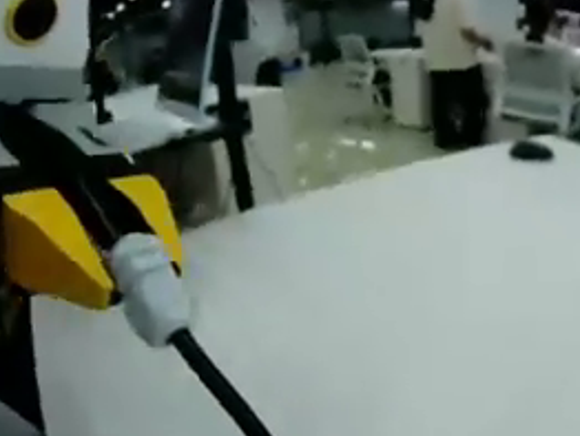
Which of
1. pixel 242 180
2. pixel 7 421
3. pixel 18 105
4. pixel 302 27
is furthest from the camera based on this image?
pixel 302 27

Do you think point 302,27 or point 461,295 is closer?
point 461,295

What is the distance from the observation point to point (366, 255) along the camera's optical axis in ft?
1.849

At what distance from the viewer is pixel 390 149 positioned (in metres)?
3.793

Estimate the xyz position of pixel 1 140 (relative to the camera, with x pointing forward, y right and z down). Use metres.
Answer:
(0.169, -0.121, -0.038)

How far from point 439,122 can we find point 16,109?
12.342 ft

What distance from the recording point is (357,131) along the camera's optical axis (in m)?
4.400

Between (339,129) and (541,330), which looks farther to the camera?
(339,129)

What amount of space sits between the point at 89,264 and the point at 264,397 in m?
0.265

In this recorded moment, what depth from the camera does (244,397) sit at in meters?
0.362

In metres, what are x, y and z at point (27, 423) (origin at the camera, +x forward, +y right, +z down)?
(0.348, -0.246, 0.168)

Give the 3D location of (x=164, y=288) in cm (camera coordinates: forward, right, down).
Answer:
(12.5, -3.5, 1.8)

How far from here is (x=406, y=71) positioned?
13.274ft

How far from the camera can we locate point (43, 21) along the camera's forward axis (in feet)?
0.602

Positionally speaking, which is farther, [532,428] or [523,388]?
[523,388]

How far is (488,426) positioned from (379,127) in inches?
171.52

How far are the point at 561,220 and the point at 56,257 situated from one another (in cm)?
67.3

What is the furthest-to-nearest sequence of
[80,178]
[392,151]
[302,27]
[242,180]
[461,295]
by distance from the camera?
[302,27]
[392,151]
[242,180]
[461,295]
[80,178]

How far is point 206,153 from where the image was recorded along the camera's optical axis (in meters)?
2.169

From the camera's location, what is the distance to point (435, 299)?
0.461 meters

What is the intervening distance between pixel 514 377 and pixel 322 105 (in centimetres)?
491.6

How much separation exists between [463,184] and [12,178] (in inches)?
29.22

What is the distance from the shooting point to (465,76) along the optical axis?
11.008ft
